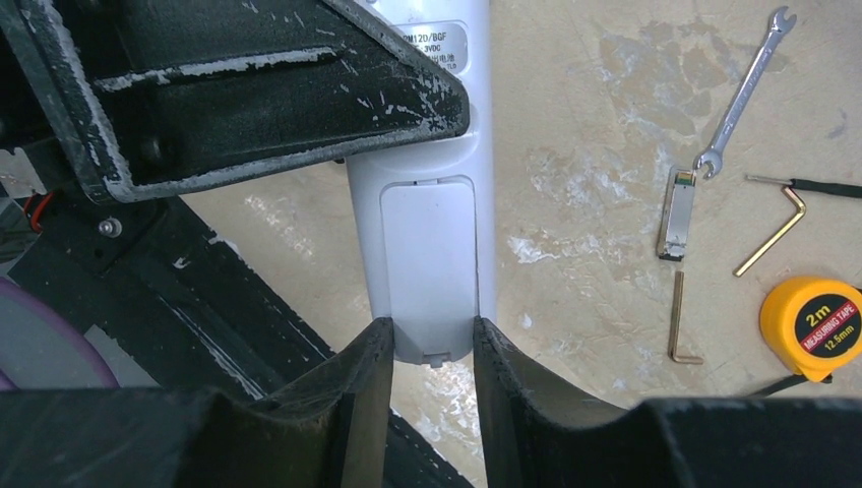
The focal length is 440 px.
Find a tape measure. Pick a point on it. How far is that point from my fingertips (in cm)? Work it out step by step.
Where the fingertips would meet: at (433, 328), depth ≈ 14.8 cm
Tape measure: at (809, 312), depth ≈ 26.6 cm
Forward = object depth − fingertip depth = 26.6 − 14.8 = 11.8 cm
Right of the fingertips ≈ 22.8 cm
Down from the fingertips ≈ 1.2 cm
Total distance = √(forward² + right² + down²) = √(11.8² + 22.8² + 1.2²) = 25.7 cm
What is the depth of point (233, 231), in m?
0.295
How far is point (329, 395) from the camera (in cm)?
7.8
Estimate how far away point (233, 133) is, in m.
0.101
